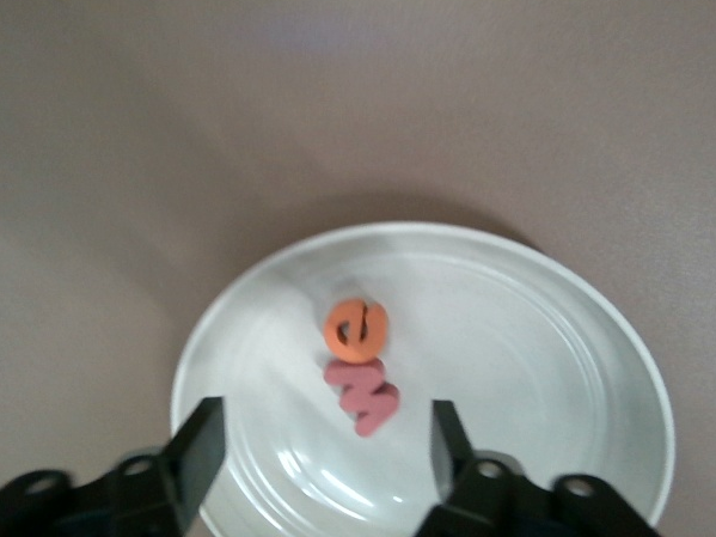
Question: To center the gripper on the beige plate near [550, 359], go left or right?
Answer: Right.

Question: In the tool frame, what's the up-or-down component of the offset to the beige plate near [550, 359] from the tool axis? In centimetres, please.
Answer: 1.4 cm up.

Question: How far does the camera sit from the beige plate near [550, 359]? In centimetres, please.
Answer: 18.4 cm.

